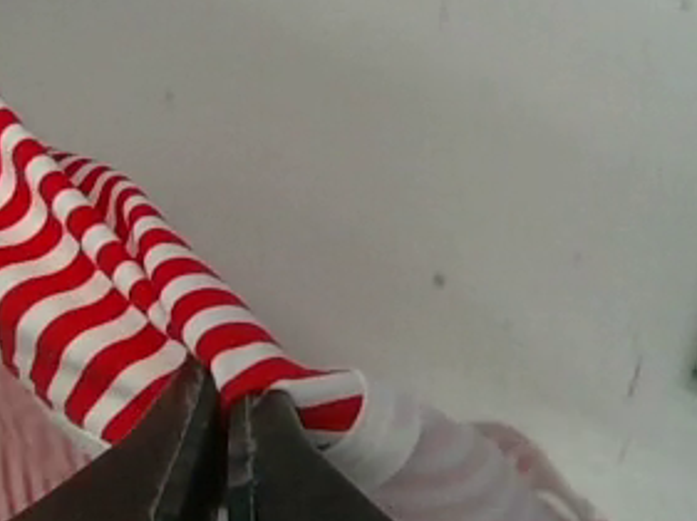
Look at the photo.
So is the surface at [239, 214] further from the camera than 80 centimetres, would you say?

No.

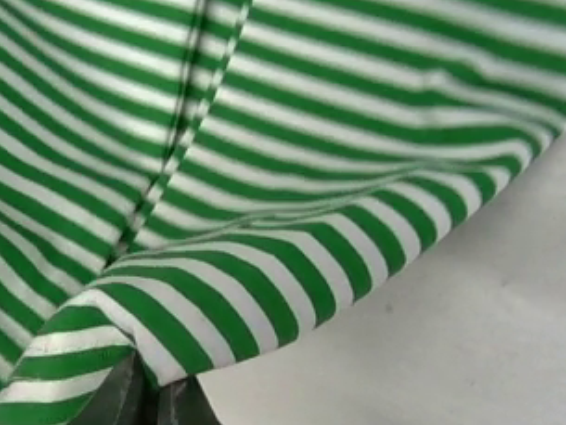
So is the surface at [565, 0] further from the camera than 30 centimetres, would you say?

No.

